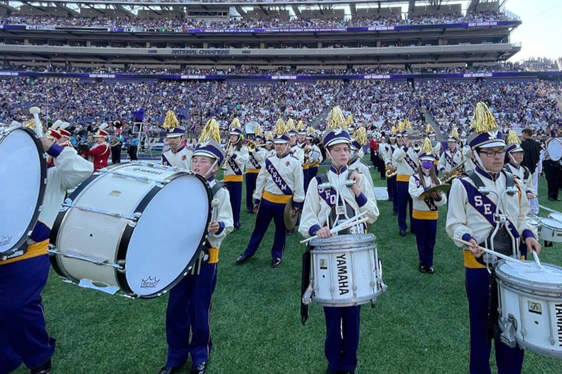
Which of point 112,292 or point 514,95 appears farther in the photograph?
point 514,95

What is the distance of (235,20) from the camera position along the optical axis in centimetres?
4336

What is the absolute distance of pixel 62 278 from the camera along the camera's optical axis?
237 cm

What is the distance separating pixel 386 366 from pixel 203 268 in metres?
1.90

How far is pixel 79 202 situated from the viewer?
7.43ft

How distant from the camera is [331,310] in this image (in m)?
2.80

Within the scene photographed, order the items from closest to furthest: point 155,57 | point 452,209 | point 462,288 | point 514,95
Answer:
point 452,209
point 462,288
point 514,95
point 155,57

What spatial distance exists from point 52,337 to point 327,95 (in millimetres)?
36021

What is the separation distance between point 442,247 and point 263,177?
144 inches

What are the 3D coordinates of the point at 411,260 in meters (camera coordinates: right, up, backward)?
(2.21, -1.24, -5.79)

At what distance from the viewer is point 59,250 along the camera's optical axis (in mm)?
2232

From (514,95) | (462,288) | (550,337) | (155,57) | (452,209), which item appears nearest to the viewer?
(550,337)

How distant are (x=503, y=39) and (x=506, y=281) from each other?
46.4m

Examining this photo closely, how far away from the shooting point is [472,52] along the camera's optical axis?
37998 millimetres

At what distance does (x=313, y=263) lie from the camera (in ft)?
8.42

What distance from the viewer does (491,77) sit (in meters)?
35.7

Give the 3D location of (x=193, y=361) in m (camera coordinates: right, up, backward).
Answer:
(-0.77, -1.55, -3.07)

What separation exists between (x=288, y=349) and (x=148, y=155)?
19.8 metres

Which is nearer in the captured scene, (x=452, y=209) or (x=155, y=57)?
(x=452, y=209)

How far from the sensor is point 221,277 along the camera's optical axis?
17.3 feet

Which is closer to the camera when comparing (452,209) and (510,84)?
(452,209)

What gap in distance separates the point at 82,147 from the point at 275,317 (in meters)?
8.34

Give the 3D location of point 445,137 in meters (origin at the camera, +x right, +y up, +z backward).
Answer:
(12.97, 3.96, -26.98)
